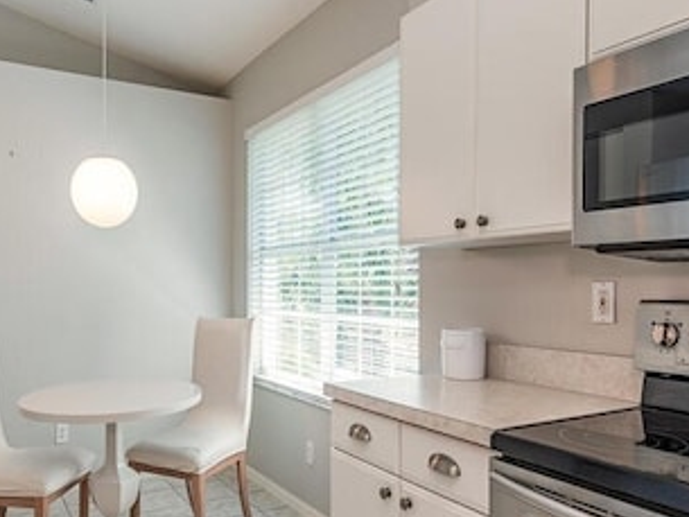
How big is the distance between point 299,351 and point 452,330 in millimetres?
1633

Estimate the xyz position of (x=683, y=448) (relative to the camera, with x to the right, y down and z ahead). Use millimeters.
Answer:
(631, 360, 1204)

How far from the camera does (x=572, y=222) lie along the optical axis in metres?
1.54

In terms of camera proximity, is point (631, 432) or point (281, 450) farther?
point (281, 450)

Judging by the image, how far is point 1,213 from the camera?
3.49 m

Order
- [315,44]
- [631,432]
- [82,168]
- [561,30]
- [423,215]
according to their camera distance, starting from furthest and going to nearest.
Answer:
[315,44], [82,168], [423,215], [561,30], [631,432]

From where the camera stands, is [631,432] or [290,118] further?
[290,118]

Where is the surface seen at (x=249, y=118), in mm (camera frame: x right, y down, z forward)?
(-643, -915, 4096)

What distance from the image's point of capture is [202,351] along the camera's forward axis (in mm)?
3327

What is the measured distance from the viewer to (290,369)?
369cm

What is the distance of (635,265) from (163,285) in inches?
120

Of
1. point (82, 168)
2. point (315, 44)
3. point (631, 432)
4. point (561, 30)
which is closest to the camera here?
point (631, 432)

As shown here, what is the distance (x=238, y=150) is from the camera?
168 inches

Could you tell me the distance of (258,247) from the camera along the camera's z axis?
4.06 metres

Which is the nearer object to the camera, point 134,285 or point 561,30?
point 561,30

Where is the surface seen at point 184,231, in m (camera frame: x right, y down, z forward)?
(-1.10, -0.18, 4.14)

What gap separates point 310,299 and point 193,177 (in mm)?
1341

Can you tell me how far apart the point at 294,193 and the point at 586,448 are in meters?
2.66

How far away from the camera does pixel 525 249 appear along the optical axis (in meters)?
2.07

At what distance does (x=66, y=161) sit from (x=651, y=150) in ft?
10.9

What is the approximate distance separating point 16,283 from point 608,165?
10.8ft

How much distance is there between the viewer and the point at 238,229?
428cm

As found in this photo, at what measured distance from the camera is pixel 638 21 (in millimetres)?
1467
